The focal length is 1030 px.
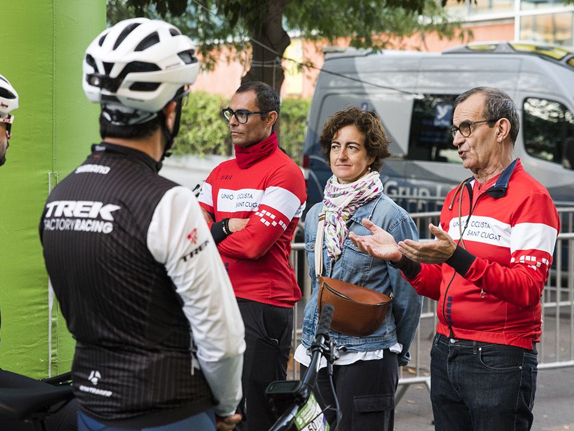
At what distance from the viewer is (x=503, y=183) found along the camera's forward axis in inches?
151

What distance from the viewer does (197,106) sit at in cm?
3201

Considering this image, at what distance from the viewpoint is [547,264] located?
3.76 metres

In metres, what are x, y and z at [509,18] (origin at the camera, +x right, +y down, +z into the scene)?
(6.13, -5.41, 28.26)

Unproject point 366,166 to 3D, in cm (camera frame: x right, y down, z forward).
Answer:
(35, -21, 454)

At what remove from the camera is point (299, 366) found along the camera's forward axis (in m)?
7.24

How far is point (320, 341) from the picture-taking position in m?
3.35

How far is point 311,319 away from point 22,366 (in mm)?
1456

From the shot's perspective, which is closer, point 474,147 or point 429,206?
point 474,147

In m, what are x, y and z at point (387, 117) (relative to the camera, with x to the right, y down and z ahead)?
(1.42, -1.38, 14.52)

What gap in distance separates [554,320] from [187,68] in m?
6.41

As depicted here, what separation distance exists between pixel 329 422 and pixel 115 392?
3.44 ft

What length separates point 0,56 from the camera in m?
4.85

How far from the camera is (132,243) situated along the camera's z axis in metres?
2.55

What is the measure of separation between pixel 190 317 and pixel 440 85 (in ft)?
38.7

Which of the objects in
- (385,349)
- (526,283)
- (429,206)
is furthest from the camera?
(429,206)

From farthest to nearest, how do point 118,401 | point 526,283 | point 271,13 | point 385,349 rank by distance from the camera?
point 271,13 → point 385,349 → point 526,283 → point 118,401

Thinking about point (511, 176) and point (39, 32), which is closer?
point (511, 176)

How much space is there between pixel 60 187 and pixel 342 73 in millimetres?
12883

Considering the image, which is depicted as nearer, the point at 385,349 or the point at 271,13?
the point at 385,349

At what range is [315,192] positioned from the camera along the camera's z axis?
14.3m

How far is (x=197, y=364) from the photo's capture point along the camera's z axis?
2.70 m

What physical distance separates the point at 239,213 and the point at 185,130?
27.9 metres
